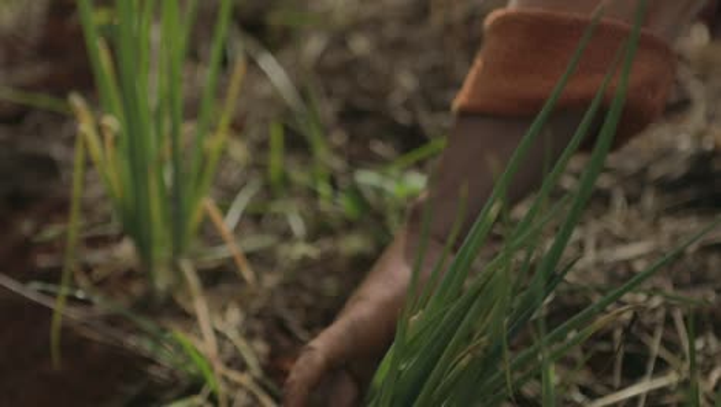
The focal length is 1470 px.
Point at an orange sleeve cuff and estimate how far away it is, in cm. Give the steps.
Position in the image: (549, 56)
Endpoints: (475, 62), (674, 74)
Apparent size = √((674 − 475)² + (74 − 62)²) = 199 px
True size ≈ 11.0 cm
Depth = focal length × true size ÷ apparent size = 1470 × 11.0 ÷ 199 = 81.3 cm
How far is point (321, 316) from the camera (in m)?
0.968
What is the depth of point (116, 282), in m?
1.010
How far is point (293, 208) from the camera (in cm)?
105.2
